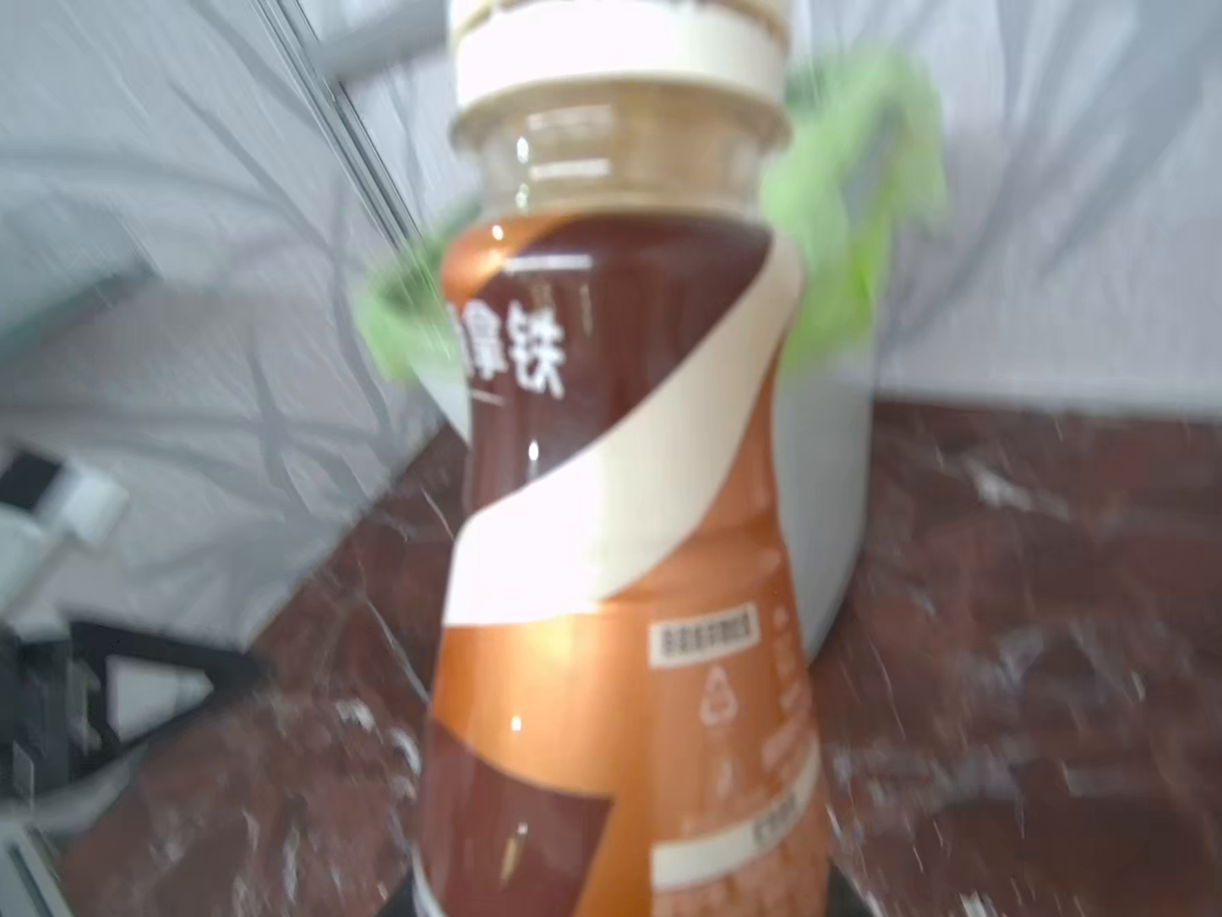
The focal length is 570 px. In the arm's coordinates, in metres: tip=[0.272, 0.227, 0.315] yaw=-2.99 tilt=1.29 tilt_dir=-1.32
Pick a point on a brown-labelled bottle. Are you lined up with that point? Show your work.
Brown-labelled bottle: pixel (615, 571)
Where the gripper would land if it went straight down: (608, 838)
Offset right in the image ≈ 0.020 m
Offset up in the image ≈ 0.003 m
Image right, in the arm's axes = (cos(yaw), sin(yaw)) = (cos(-2.99), sin(-2.99)) = (-0.989, -0.151)
Image up, in the arm's axes = (-sin(yaw), cos(yaw)) = (0.151, -0.989)
Move = offset right × image right + offset up × image up = 0.020 × (-0.989, -0.151) + 0.003 × (0.151, -0.989) = (-0.019, -0.006) m
Target = tip + move = (0.272, 0.227) + (-0.019, -0.006) = (0.253, 0.221) m
Length of the move = √((-0.019)² + (-0.006)²) = 0.01992 m
Lined up (within 0.02 m)? 0.01992 < 0.02, so yes
